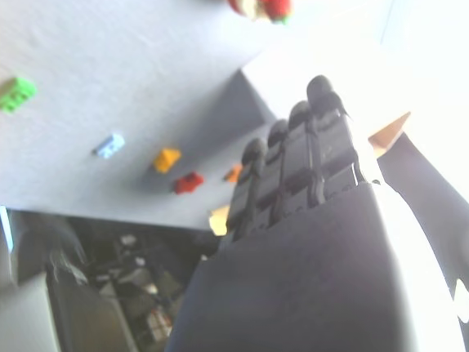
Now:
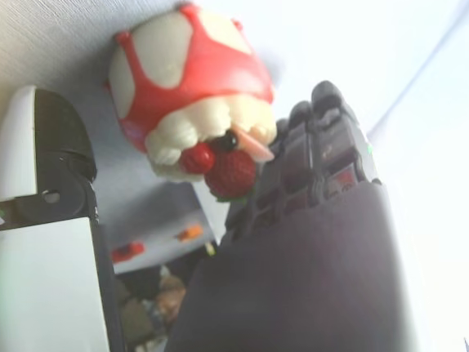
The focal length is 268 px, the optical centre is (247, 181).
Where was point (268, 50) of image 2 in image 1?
out of view
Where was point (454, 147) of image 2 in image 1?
[440, 39]
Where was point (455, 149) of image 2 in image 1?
[441, 40]
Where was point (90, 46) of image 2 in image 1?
out of view
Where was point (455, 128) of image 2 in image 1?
[436, 21]
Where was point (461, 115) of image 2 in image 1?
[437, 8]
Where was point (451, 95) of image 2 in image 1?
out of view
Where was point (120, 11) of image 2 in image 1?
out of view
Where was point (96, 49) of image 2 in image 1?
out of view
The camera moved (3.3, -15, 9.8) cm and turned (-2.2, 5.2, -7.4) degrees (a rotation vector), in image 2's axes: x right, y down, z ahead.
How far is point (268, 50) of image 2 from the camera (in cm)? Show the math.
Match in image 1: out of view, so can't triangulate
Depth by eye ~ 14.9 cm
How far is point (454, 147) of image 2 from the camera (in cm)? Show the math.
Match in image 1: (440, 39)
Lens distortion: small
Without the rotation = (440, 39) rotated by (2.2, -5.2, 7.4) degrees = (425, 58)
Parallax in y = 58 - 147 = -89 px
Pixels from centre = 58 - 181 = -123 px
Depth = (focal length * move down - pixels from centre * move ahead) / parallax = (268 * (-15) - (-123) * 9.8) / (-89) = (-4020 - (-1205.4)) / (-89) = -2814.6 / (-89) = 31.6 cm
